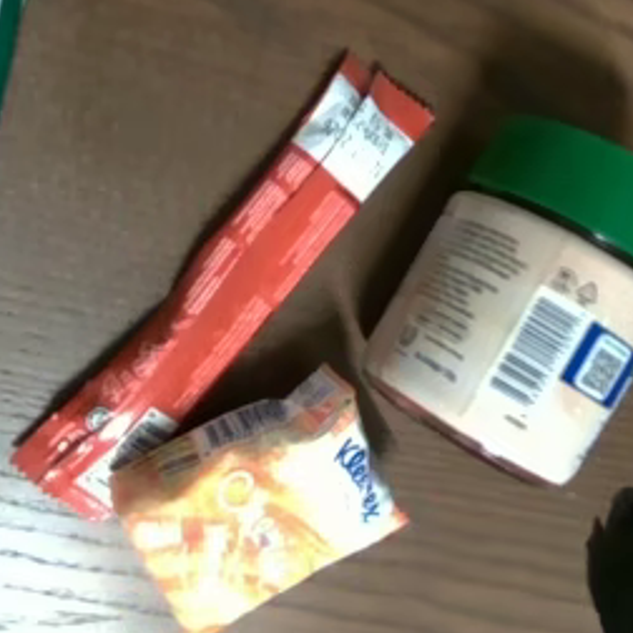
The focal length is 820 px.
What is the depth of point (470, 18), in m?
0.252
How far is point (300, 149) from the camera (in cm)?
23.3
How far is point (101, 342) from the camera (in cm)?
23.7
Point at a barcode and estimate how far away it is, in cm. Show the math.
Pixel: (548, 330)
Opposite edges: (511, 398), (564, 307)
Span in pixels = sqrt((564 - 511)^2 + (398 - 307)^2) = 105 px
True span: about 2.6 cm
Distance = focal length * true span / span in pixels = 820 * 2.6 / 105 = 20.3 cm
